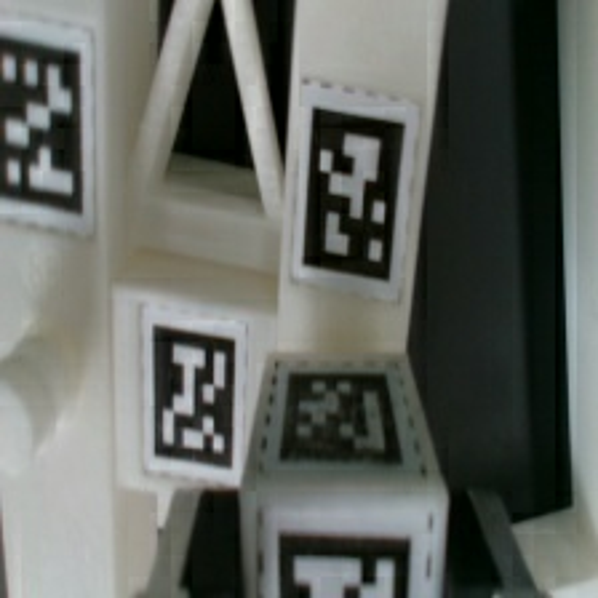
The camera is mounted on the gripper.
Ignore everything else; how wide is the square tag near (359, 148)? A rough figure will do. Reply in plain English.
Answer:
The square tag near (359, 148) is roughly 24 millimeters across.
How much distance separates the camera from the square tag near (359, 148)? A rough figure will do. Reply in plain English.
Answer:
The square tag near (359, 148) appears at a camera distance of 95 millimeters.
